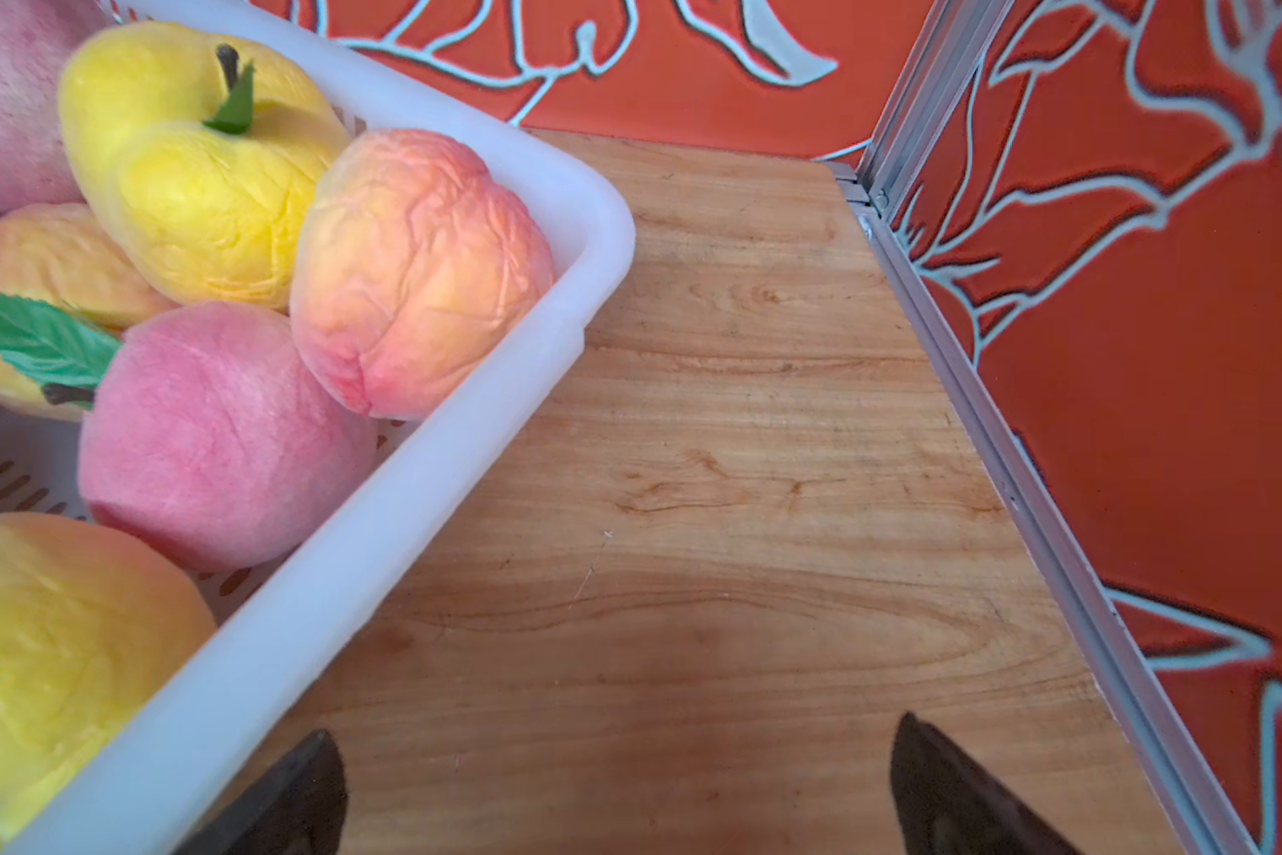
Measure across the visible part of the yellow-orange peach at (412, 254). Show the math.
True size: about 6.7 cm
Endpoints: (309, 366), (489, 173)
Size in the image = sqrt((489 - 309)^2 + (366 - 173)^2) = 264 px
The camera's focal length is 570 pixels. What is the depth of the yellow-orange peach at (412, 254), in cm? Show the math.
Depth = focal length * true size / size in the image = 570 * 6.7 / 264 = 14.5 cm
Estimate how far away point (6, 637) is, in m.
0.102
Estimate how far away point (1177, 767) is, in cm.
22.9
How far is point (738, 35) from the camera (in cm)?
40.9
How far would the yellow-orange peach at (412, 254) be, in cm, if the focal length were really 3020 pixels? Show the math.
Depth = focal length * true size / size in the image = 3020 * 6.7 / 264 = 76.6 cm
